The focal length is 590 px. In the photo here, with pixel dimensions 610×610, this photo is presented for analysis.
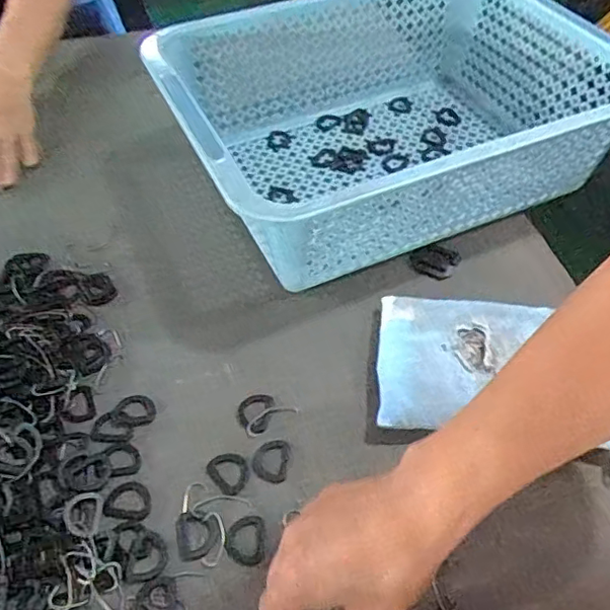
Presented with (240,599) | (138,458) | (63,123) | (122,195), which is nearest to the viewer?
(240,599)

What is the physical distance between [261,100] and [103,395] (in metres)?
0.362

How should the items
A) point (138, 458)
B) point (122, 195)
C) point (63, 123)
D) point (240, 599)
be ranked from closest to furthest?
point (240, 599)
point (138, 458)
point (122, 195)
point (63, 123)

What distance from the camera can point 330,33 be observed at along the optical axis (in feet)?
2.053

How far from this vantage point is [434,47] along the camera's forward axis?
687 millimetres

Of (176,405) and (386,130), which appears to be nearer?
(176,405)

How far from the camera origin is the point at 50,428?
1.357 ft

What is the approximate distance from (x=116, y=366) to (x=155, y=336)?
0.129ft

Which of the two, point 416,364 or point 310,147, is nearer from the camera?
point 416,364

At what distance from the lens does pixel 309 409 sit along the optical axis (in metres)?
0.430

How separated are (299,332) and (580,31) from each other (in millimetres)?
396

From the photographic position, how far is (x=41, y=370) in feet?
1.436

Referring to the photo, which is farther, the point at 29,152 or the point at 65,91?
the point at 65,91

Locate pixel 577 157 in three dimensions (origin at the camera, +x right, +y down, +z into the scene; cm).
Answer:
(24.2, -13.1, 52.5)

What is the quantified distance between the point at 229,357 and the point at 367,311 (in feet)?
0.385

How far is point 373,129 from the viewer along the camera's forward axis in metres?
0.650

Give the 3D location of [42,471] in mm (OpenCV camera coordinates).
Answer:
(-177, 112, 393)

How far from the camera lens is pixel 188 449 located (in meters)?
0.410

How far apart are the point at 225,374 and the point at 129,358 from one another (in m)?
0.078

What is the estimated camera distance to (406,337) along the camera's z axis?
437 millimetres

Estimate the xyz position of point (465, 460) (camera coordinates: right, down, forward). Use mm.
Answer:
(74, 72, 272)

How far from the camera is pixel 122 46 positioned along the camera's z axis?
74.7 centimetres

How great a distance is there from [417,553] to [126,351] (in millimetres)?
284
